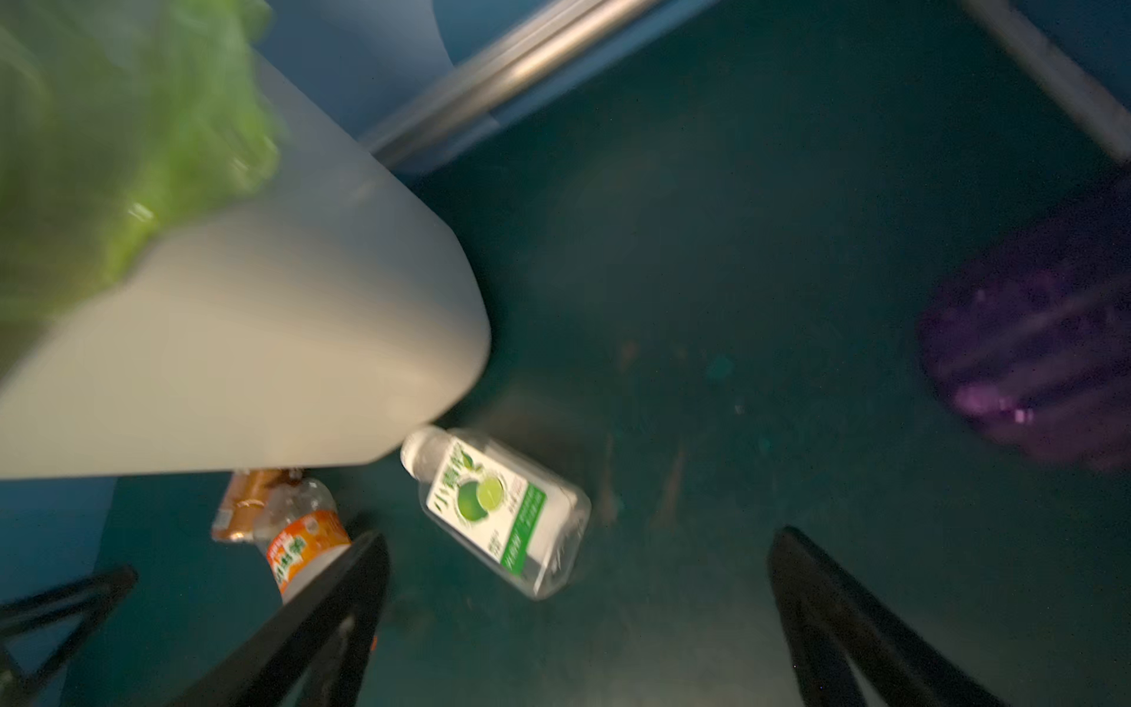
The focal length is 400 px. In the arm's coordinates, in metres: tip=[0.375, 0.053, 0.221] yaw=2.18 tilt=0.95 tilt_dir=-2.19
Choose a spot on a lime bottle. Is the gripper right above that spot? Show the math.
Lime bottle: at (516, 514)
Going straight down, the gripper lands at: (694, 524)
Offset right in the image ~ -0.111 m
Offset up in the image ~ 0.005 m
Image right, in the arm's axes = (cos(yaw), sin(yaw)) = (cos(2.18), sin(2.18)) = (-0.572, 0.820)
Image up, in the arm's axes = (-sin(yaw), cos(yaw)) = (-0.820, -0.572)
Move = offset right * image right + offset up * image up = -0.111 * (-0.572, 0.820) + 0.005 * (-0.820, -0.572) = (0.059, -0.094) m
Goal = tip + move = (0.375, 0.053) + (0.059, -0.094) = (0.434, -0.041) m
Distance to move = sqrt(0.059**2 + (-0.094)**2) = 0.111 m
Lined up (within 0.02 m)? 0.111 >= 0.02, so no
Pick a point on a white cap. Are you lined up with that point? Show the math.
White cap: at (410, 448)
Going straight down, the gripper lands at: (694, 524)
Offset right in the image ~ -0.213 m
Offset up in the image ~ 0.052 m
Image right, in the arm's axes = (cos(yaw), sin(yaw)) = (cos(2.18), sin(2.18)) = (-0.572, 0.820)
Image up, in the arm's axes = (-sin(yaw), cos(yaw)) = (-0.820, -0.572)
Move = offset right * image right + offset up * image up = -0.213 * (-0.572, 0.820) + 0.052 * (-0.820, -0.572) = (0.079, -0.204) m
Goal = tip + move = (0.375, 0.053) + (0.079, -0.204) = (0.454, -0.151) m
Distance to move = sqrt(0.079**2 + (-0.204)**2) = 0.219 m
Lined up (within 0.02 m)? 0.219 >= 0.02, so no
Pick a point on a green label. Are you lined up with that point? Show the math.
Green label: at (512, 561)
Going straight down, the gripper lands at: (694, 524)
Offset right in the image ~ -0.113 m
Offset up in the image ~ -0.021 m
Image right, in the arm's axes = (cos(yaw), sin(yaw)) = (cos(2.18), sin(2.18)) = (-0.572, 0.820)
Image up, in the arm's axes = (-sin(yaw), cos(yaw)) = (-0.820, -0.572)
Move = offset right * image right + offset up * image up = -0.113 * (-0.572, 0.820) + (-0.021) * (-0.820, -0.572) = (0.082, -0.081) m
Goal = tip + move = (0.375, 0.053) + (0.082, -0.081) = (0.457, -0.028) m
Distance to move = sqrt(0.082**2 + (-0.081)**2) = 0.115 m
Lined up (within 0.02 m)? 0.115 >= 0.02, so no
